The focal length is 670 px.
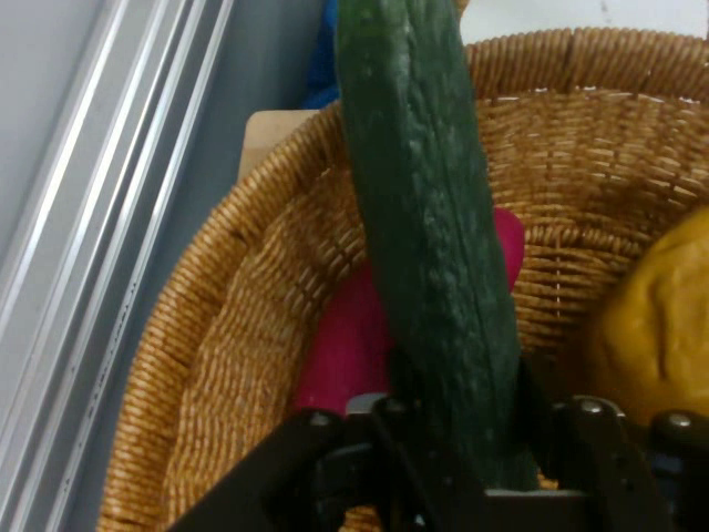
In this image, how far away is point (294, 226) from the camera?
9.57 inches

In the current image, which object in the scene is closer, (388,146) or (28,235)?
(388,146)

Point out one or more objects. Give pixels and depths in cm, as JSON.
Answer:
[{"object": "cucumber", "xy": [433, 244], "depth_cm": 14.9}]

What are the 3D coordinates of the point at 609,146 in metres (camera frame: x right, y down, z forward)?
(0.091, -0.042, 0.240)

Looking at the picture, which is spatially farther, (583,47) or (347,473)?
(583,47)

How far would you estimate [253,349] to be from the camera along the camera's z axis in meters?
0.249

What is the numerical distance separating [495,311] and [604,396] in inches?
2.73

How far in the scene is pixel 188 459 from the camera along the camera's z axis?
0.753 feet

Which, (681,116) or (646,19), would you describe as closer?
(681,116)

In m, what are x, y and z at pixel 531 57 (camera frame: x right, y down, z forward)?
(0.057, -0.068, 0.219)

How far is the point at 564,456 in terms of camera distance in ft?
0.446

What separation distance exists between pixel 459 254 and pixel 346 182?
10.0 centimetres

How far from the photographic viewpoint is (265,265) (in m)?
0.242

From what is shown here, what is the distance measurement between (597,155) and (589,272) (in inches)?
1.75

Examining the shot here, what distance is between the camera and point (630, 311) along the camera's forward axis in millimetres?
202

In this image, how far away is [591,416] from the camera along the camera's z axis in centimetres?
12.9

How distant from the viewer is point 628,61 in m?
0.215

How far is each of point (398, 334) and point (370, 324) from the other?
0.238ft
